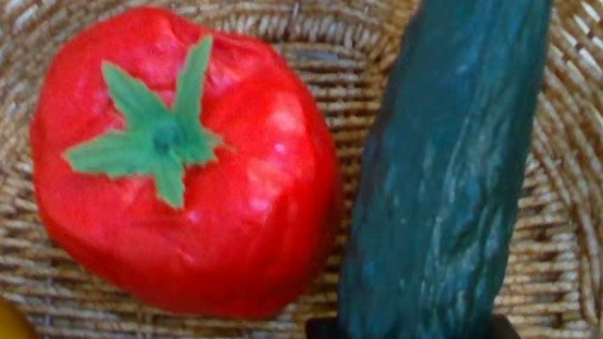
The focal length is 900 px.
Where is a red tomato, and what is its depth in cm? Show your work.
Pixel: (209, 220)
Endpoints: (35, 119), (340, 215)
Size in pixels = sqrt((340 - 35)^2 + (215 - 119)^2) = 320 px
Real size ≈ 7.5 cm
Distance from the camera = focal length * real size / size in pixels = 900 * 7.5 / 320 = 21.1 cm
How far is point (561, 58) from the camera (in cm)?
24.5
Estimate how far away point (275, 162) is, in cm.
19.8
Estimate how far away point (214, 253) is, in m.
0.198
